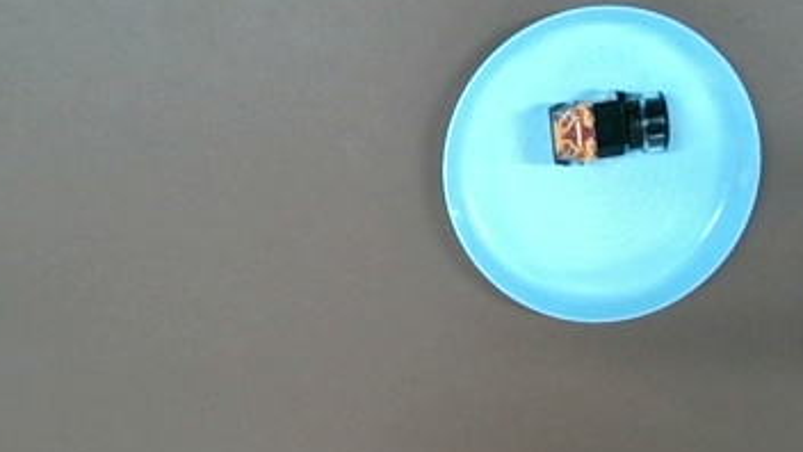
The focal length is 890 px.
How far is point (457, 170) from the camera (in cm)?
53.2
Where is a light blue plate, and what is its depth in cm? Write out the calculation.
Location: (612, 238)
Opposite edges: (443, 164), (760, 164)
Size in the image = 760 - 443 = 317 px
True size ≈ 18.7 cm
Distance from the camera = focal length * true size / size in the image = 890 * 18.7 / 317 = 52.5 cm
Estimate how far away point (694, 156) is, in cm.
52.8
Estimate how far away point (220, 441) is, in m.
0.598
